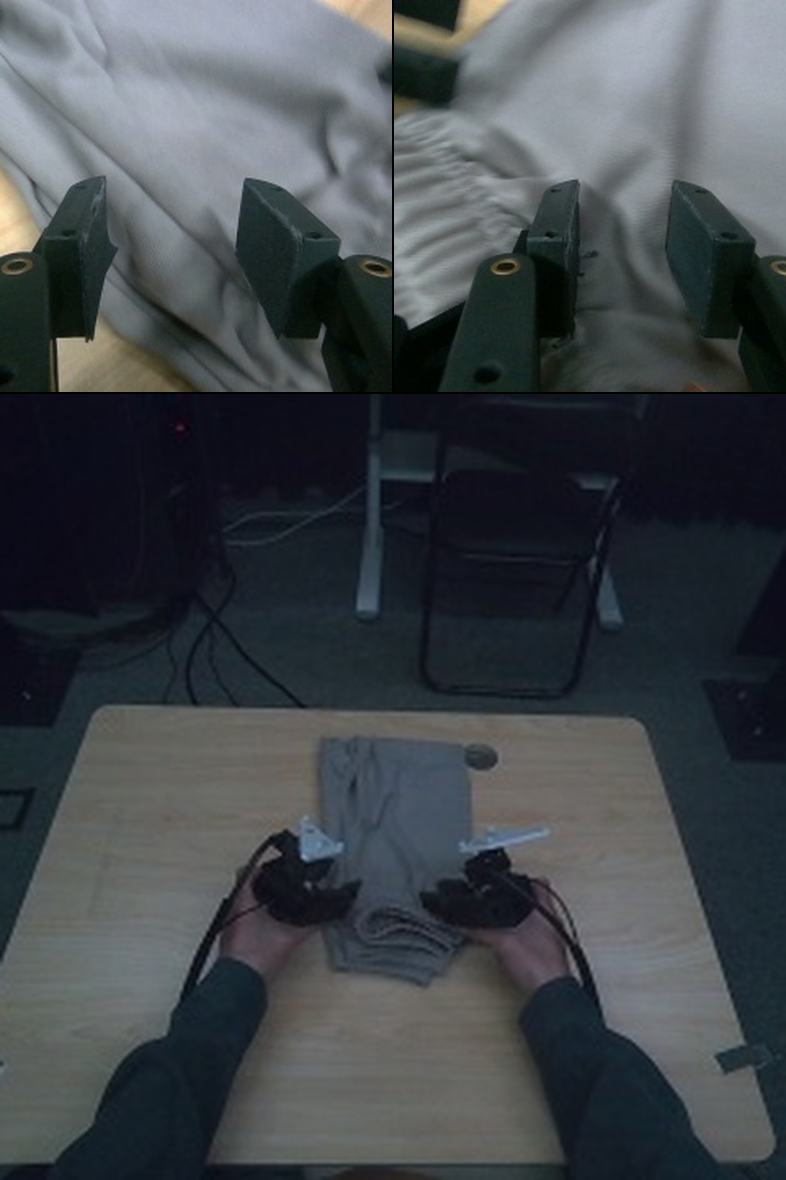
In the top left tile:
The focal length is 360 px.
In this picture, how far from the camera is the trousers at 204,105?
16.8 cm.
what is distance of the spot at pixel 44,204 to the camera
13.0 cm.
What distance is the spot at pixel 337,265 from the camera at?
7.8 cm.
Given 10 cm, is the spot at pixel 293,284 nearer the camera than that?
Yes.
